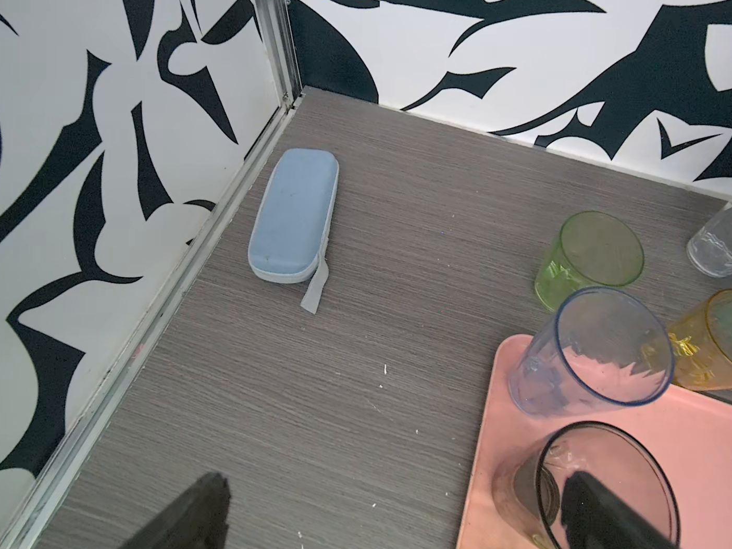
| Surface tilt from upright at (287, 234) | 86 deg |
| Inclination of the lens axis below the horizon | 60 deg |
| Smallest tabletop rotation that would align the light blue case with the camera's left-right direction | 87 deg |
